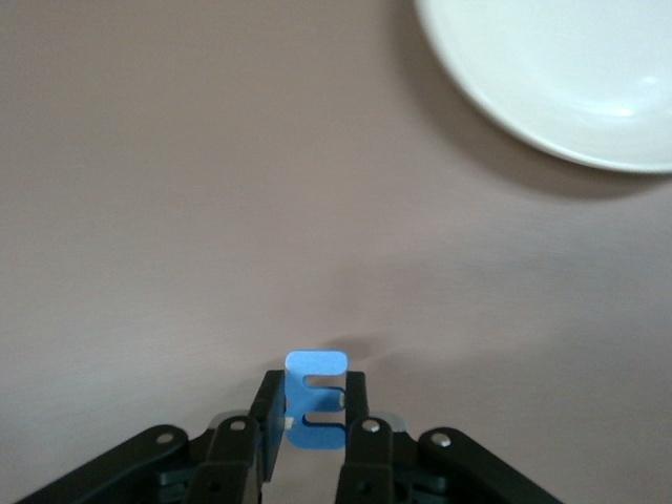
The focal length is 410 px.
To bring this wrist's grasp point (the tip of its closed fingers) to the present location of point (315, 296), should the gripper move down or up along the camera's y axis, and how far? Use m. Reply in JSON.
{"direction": "up", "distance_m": 0.043}

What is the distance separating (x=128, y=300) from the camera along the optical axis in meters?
0.194

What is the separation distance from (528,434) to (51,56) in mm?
306

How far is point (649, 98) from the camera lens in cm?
20.6

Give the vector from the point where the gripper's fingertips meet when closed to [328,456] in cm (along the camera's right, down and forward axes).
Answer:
(0.5, 2.8, 2.0)

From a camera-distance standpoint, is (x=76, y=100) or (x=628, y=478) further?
(x=76, y=100)

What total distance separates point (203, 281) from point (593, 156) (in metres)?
0.188

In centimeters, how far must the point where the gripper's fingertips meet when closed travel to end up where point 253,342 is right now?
4.6

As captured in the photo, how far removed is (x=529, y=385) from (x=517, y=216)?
8.1cm

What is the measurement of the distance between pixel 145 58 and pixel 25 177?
86 mm

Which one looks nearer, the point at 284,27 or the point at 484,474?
the point at 484,474

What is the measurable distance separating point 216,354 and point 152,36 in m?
0.171

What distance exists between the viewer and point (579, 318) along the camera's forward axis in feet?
0.633

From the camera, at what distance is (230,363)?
19.0 centimetres

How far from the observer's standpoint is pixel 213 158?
0.205 metres

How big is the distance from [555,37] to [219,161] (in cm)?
18.6

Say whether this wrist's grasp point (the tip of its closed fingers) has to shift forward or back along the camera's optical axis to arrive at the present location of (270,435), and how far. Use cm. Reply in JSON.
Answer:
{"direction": "back", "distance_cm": 3.6}

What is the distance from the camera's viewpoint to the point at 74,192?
20.3 cm

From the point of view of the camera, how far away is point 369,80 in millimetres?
211

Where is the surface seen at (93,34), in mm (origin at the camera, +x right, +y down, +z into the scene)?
(-131, -119, 216)

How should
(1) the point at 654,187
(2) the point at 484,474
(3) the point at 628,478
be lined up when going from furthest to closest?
(1) the point at 654,187 > (3) the point at 628,478 > (2) the point at 484,474

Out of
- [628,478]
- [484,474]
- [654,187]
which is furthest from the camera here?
[654,187]

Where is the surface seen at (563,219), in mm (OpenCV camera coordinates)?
(111, -18, 200)

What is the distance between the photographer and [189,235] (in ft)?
0.652

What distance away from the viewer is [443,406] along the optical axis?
187 mm

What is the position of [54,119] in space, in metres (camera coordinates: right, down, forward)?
(-0.148, -0.071, 0.209)
